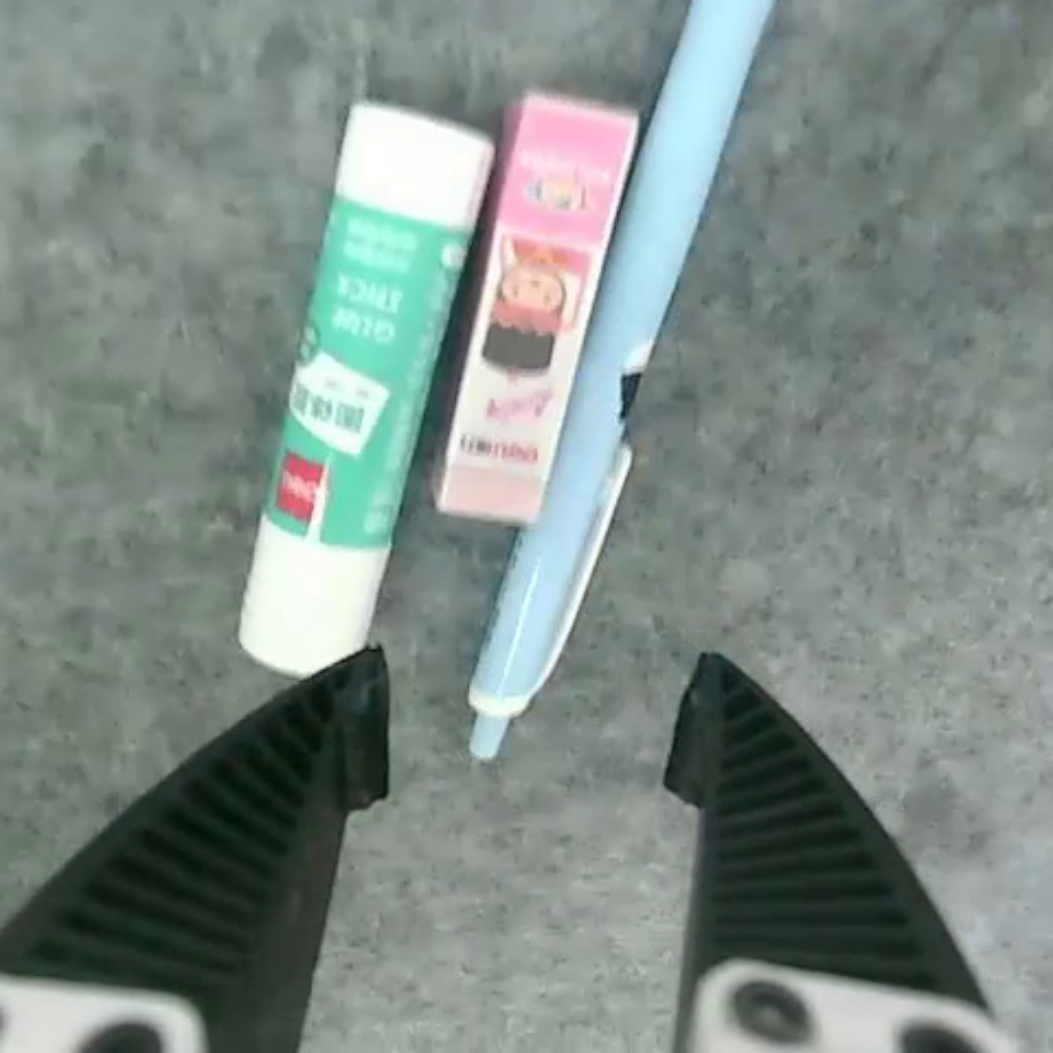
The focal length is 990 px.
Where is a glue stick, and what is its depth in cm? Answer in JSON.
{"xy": [354, 385], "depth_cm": 14.3}
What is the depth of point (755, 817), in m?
0.099
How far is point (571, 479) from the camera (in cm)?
15.5
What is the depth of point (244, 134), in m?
0.148
